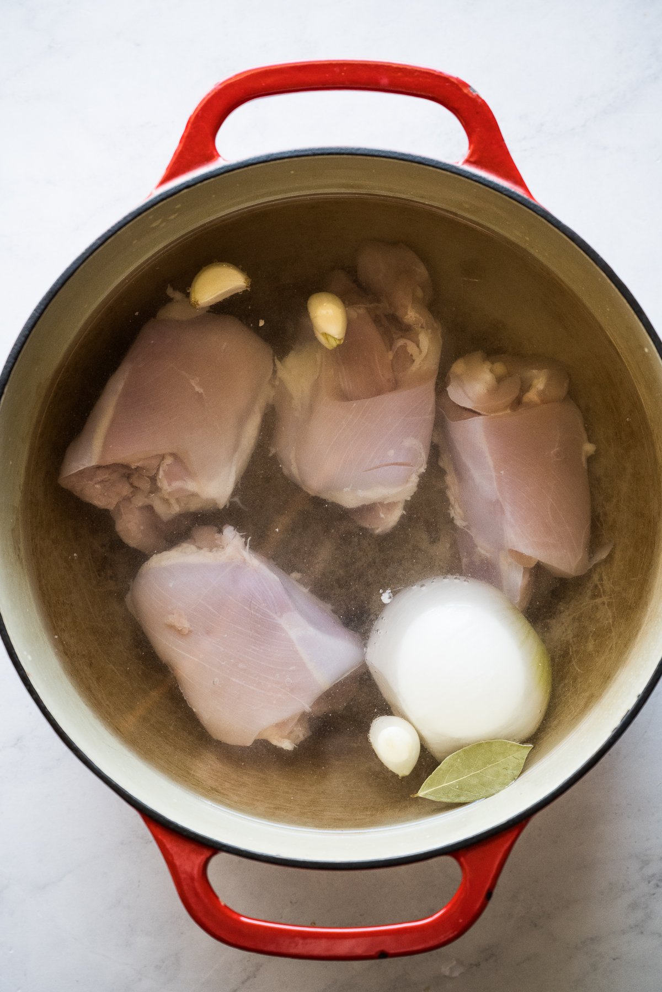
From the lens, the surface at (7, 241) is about 41 centimetres away.
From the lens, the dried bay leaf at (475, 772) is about 37 centimetres away.
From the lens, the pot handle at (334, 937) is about 32 centimetres away.
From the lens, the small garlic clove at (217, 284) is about 39 centimetres away.
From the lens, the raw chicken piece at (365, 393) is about 40 centimetres away.
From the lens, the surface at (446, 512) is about 41 centimetres away.
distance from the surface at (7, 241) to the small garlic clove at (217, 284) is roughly 10 centimetres
